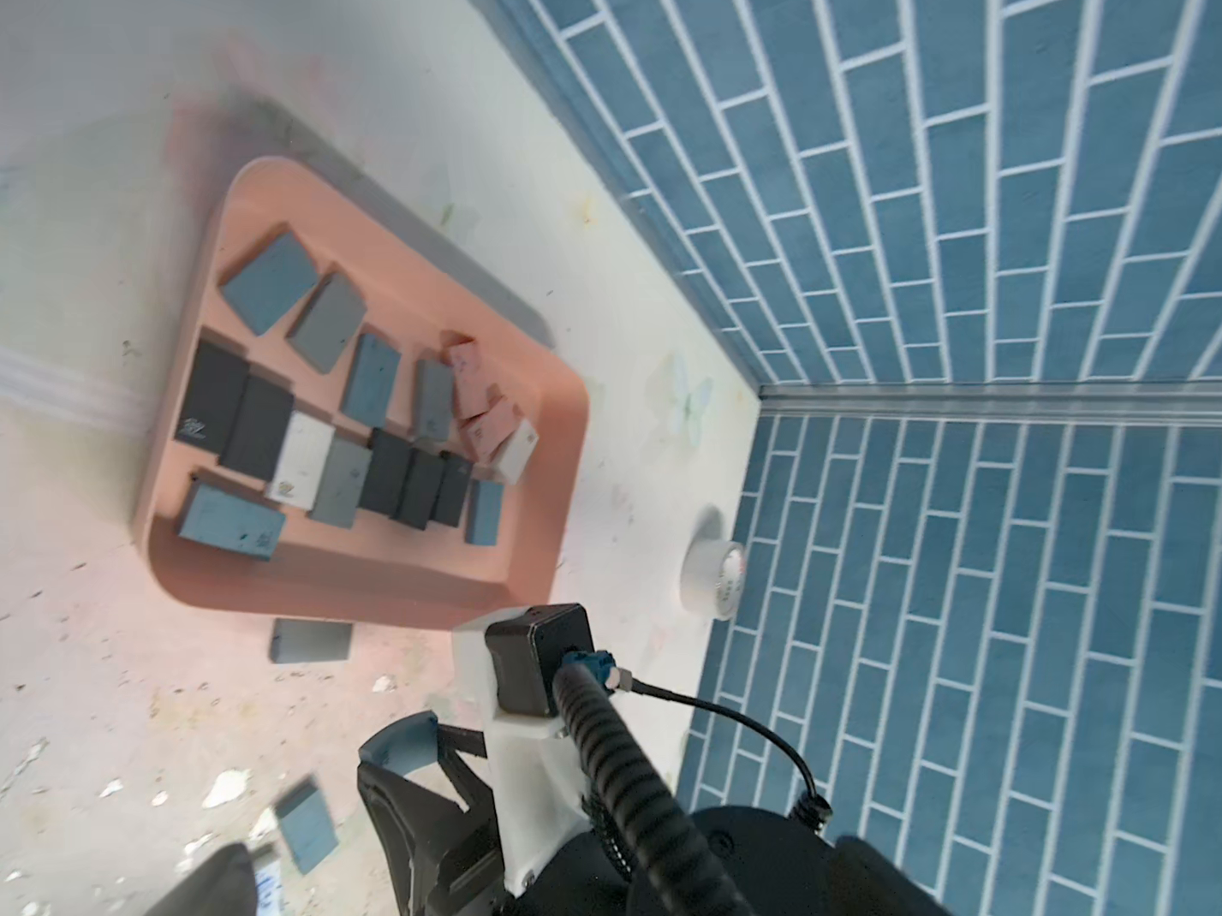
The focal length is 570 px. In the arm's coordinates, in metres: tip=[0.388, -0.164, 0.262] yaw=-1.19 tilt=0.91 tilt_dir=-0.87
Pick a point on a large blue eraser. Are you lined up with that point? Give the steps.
Large blue eraser: at (274, 280)
Spot straight below the gripper: (90, 568)
Error right in the image: about 0.086 m
Error up in the image: about 0.118 m
Image right, in the arm's axes = (cos(yaw), sin(yaw)) = (cos(-1.19), sin(-1.19)) = (0.372, -0.928)
Image up, in the arm's axes = (-sin(yaw), cos(yaw)) = (0.928, 0.372)
Move = error right * image right + error up * image up = 0.086 * (0.372, -0.928) + 0.118 * (0.928, 0.372) = (0.141, -0.036) m
Goal = tip + move = (0.388, -0.164) + (0.141, -0.036) = (0.529, -0.200) m
Distance to move = sqrt(0.141^2 + (-0.036)^2) = 0.146 m
Lined up (within 0.02 m)? 0.146 >= 0.02, so no
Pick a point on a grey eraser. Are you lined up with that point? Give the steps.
Grey eraser: at (319, 333)
Spot straight below the gripper: (90, 568)
Error right in the image: about 0.109 m
Error up in the image: about 0.097 m
Image right, in the arm's axes = (cos(yaw), sin(yaw)) = (cos(-1.19), sin(-1.19)) = (0.372, -0.928)
Image up, in the arm's axes = (-sin(yaw), cos(yaw)) = (0.928, 0.372)
Move = error right * image right + error up * image up = 0.109 * (0.372, -0.928) + 0.097 * (0.928, 0.372) = (0.131, -0.065) m
Goal = tip + move = (0.388, -0.164) + (0.131, -0.065) = (0.519, -0.229) m
Distance to move = sqrt(0.131^2 + (-0.065)^2) = 0.146 m
Lined up (within 0.02 m)? 0.146 >= 0.02, so no
